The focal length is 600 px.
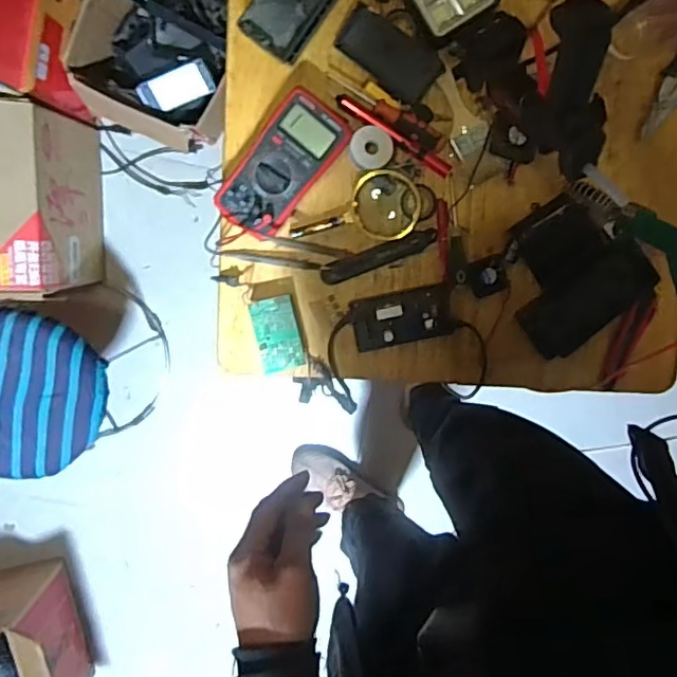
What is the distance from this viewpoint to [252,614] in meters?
0.46

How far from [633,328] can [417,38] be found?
19.04 inches

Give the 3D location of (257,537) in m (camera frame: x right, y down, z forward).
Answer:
(-0.061, 0.158, 0.496)

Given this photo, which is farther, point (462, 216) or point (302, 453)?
point (302, 453)

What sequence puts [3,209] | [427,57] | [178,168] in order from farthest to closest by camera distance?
1. [178,168]
2. [3,209]
3. [427,57]

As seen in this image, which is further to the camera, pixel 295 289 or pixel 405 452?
pixel 405 452

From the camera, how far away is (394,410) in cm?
139.0

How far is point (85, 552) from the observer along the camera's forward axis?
1.44m

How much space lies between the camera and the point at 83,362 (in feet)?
3.51

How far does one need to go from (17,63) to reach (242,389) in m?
0.75

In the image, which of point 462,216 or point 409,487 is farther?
point 409,487

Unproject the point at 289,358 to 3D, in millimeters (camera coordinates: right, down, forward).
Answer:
(-60, 24, 810)

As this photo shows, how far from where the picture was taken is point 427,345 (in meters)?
0.82

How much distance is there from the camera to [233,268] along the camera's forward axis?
81.4cm

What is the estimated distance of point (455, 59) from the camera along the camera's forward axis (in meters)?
0.76

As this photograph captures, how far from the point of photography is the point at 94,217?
129.6cm

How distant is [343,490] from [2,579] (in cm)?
75.5

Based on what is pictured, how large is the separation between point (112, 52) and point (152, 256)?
0.40 metres

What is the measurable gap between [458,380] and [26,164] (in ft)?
2.59

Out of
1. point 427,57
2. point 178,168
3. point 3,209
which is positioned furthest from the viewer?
point 178,168

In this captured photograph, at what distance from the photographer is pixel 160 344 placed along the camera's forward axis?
4.518 ft

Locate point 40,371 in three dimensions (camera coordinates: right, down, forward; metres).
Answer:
(-0.495, 0.054, 1.081)

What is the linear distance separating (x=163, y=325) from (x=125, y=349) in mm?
94
